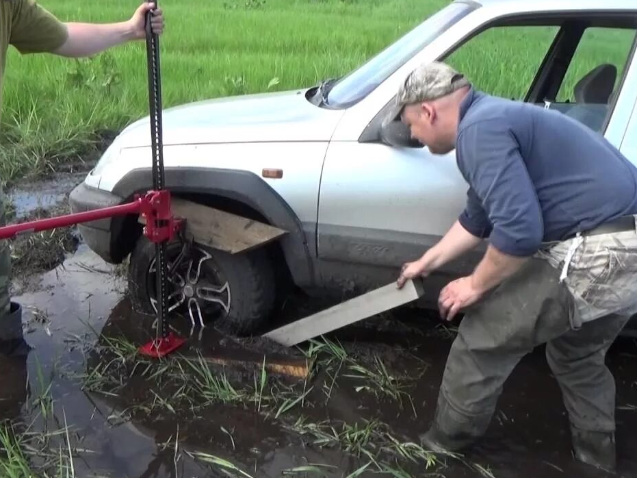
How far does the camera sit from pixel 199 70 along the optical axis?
7463 mm

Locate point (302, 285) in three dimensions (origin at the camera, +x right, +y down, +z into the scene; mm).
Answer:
(-76, 213, 3189)

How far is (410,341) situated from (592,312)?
124 cm

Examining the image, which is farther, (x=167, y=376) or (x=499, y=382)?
(x=167, y=376)

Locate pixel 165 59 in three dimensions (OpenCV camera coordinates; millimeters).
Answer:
(-1747, -2057, 7954)

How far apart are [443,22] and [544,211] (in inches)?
43.7

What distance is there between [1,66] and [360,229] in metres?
1.53

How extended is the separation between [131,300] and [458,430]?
6.24 feet

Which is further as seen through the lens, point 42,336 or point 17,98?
point 17,98

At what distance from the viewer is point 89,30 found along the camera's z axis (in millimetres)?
2966

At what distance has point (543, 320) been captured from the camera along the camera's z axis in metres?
2.41

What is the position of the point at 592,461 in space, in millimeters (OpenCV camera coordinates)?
(1050, 855, 2766)

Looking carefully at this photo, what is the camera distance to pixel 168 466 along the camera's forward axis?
2644mm

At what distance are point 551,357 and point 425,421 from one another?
1.93 ft

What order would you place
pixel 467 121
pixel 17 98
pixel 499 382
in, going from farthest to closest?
pixel 17 98, pixel 499 382, pixel 467 121

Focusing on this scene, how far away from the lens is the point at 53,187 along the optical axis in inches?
207

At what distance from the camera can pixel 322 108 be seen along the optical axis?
10.4ft

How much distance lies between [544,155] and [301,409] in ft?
4.83

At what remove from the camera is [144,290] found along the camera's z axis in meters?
3.51

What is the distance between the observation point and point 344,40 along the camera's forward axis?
29.6 ft

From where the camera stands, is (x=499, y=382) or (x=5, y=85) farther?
(x=5, y=85)

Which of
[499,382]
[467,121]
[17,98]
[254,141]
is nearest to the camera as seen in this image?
[467,121]

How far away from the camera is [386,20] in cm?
1133
